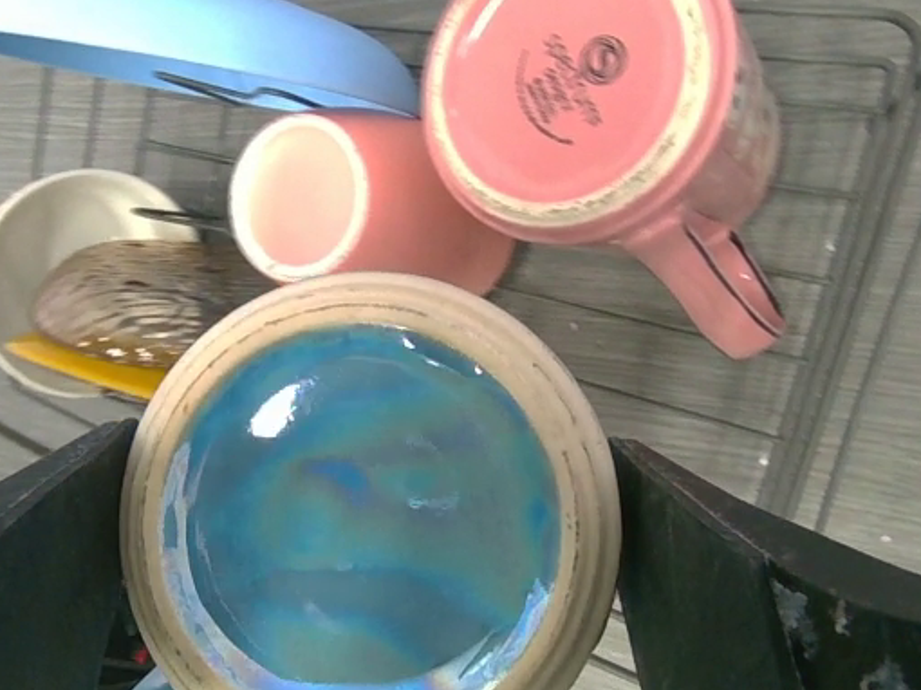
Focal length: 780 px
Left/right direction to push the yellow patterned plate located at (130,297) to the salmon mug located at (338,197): right.
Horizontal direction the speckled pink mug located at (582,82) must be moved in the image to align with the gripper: left.
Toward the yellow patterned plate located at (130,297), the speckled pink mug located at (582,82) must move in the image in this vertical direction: down.
